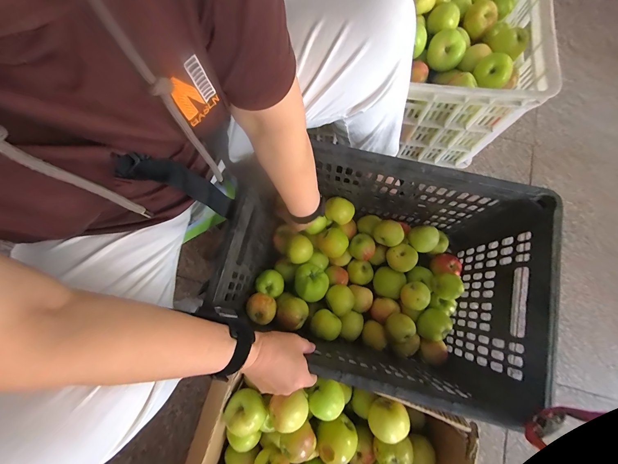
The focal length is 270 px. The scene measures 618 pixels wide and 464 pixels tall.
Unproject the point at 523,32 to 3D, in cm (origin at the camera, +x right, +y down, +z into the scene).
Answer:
(43.9, -40.7, 55.0)

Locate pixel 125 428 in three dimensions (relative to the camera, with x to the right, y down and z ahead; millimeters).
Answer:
(-175, 187, 257)

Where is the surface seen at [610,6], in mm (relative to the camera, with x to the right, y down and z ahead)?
(946, -706, 843)

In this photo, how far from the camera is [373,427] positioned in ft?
1.481

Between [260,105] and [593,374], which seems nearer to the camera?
[260,105]

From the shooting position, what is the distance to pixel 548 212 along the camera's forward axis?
42.6cm

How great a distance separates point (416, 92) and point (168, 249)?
50.7cm

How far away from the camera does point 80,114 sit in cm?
16.2

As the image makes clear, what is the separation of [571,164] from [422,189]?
563mm

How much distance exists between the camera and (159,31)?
0.552 ft

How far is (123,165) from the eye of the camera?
0.873ft

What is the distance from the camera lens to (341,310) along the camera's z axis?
56.7cm

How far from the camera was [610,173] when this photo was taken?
28.63 inches

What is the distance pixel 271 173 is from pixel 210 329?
0.208 meters

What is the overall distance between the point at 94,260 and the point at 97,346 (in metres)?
0.145

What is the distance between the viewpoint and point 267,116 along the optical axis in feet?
0.948

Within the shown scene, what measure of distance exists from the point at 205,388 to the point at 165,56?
75.7 cm

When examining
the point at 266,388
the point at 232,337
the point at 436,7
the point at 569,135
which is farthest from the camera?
the point at 569,135

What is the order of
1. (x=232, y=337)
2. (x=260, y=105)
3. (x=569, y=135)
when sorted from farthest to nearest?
(x=569, y=135)
(x=232, y=337)
(x=260, y=105)

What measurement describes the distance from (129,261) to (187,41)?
267 millimetres

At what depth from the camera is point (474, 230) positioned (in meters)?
0.576

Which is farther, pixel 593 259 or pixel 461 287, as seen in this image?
pixel 593 259

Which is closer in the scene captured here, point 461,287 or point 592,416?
point 592,416
